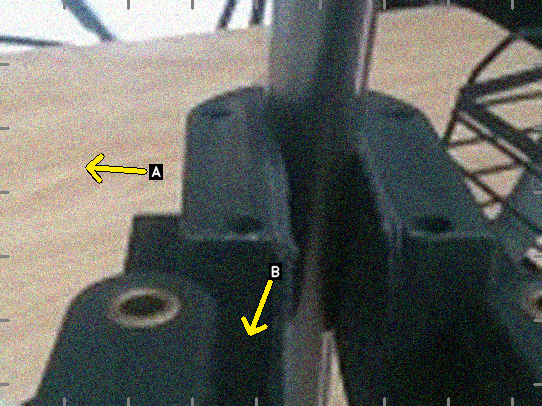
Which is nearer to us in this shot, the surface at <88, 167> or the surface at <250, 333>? surface at <250, 333>
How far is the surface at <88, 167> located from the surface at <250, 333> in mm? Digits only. 368
